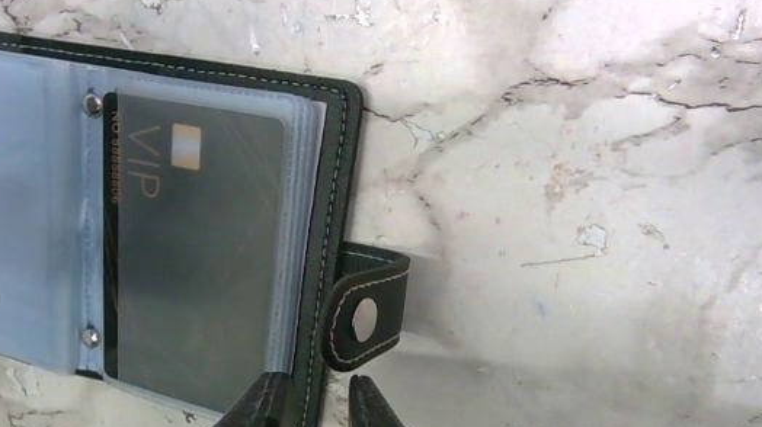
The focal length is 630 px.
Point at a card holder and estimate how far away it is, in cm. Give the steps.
Pixel: (0, 100)
Opposite edges: (108, 379), (155, 55)
Size in the image = sqrt((155 - 108)^2 + (379 - 55)^2) = 327 px
Real size: about 9.6 cm
Depth = focal length * real size / size in the image = 630 * 9.6 / 327 = 18.5 cm
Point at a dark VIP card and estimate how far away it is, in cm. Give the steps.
Pixel: (194, 156)
Opposite edges: (173, 396), (196, 107)
Size in the image = sqrt((196 - 173)^2 + (396 - 107)^2) = 290 px
Real size: about 8.3 cm
Depth = focal length * real size / size in the image = 630 * 8.3 / 290 = 18.0 cm
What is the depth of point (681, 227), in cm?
14.3
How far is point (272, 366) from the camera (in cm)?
17.6
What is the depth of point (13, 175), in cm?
18.6
